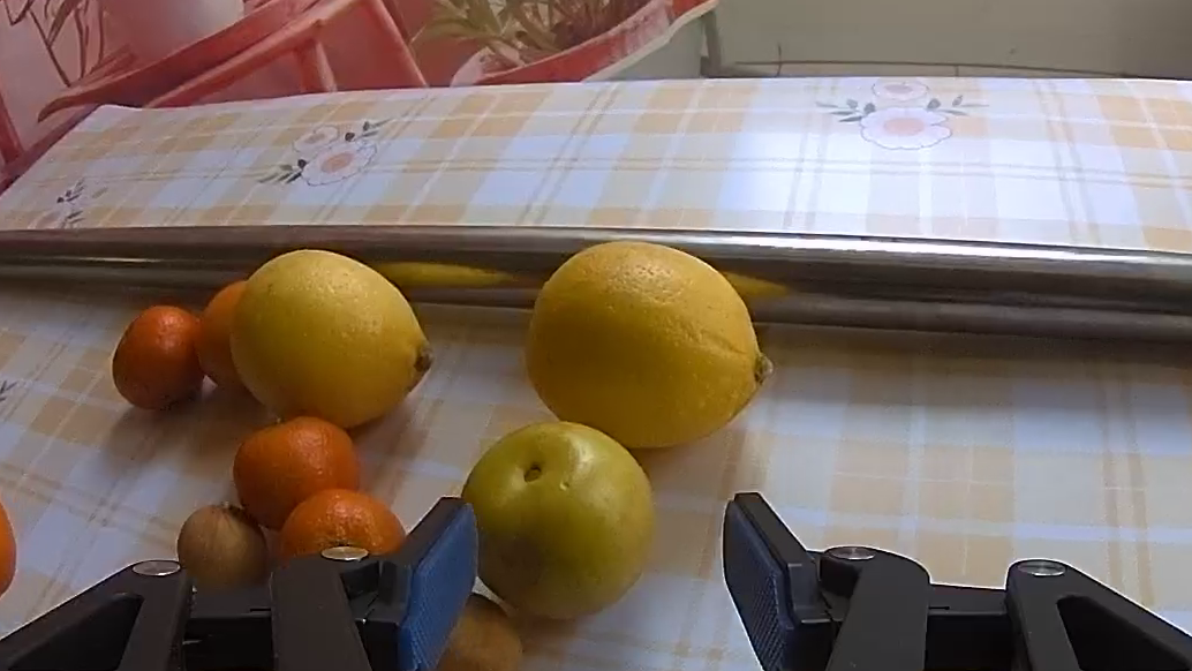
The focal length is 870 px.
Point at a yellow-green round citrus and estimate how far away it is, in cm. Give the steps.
Pixel: (642, 346)
Opposite edges: (538, 299), (754, 391)
Apparent span = sqrt((754 - 538)^2 + (391 - 299)^2) = 235 px
Physical span ≈ 6.1 cm
Distance from the camera = focal length * physical span / apparent span = 870 * 6.1 / 235 = 22.6 cm
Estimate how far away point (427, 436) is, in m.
0.263
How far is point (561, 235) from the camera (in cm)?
27.8
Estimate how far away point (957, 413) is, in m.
0.226
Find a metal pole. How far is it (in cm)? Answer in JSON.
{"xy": [797, 279], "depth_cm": 25.1}
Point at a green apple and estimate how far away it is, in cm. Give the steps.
Pixel: (559, 503)
Opposite edges: (541, 424), (583, 615)
Apparent span = sqrt((583 - 541)^2 + (615 - 424)^2) = 196 px
Physical span ≈ 4.5 cm
Distance from the camera = focal length * physical span / apparent span = 870 * 4.5 / 196 = 20.0 cm
